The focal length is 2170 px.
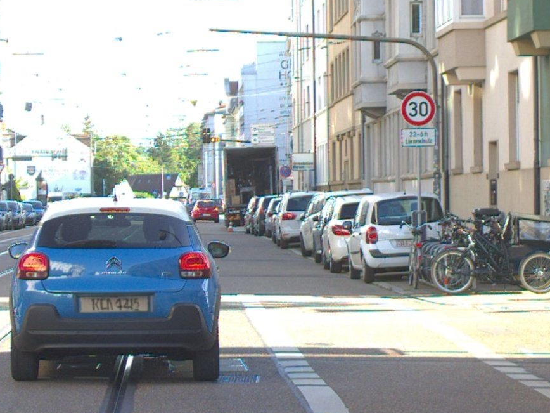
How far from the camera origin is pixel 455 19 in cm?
5312

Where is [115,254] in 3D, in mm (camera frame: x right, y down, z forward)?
(-1230, 367, 16666)

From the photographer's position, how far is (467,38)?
51651 millimetres

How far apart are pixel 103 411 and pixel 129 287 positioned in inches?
59.5

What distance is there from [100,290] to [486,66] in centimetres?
3459

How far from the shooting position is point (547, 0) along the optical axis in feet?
131

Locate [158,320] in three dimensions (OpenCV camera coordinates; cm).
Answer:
(-89, 87, 1658)

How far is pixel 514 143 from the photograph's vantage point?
1969 inches

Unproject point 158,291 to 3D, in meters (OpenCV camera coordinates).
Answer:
(-0.89, 0.65, 16.61)

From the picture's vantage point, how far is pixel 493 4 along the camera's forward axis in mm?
50379

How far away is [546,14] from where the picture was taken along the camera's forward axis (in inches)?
1585

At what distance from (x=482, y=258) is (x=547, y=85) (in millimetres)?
12849

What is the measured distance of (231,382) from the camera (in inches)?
669

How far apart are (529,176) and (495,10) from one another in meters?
5.23

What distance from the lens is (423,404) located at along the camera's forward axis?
15925 millimetres

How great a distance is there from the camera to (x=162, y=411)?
50.4ft
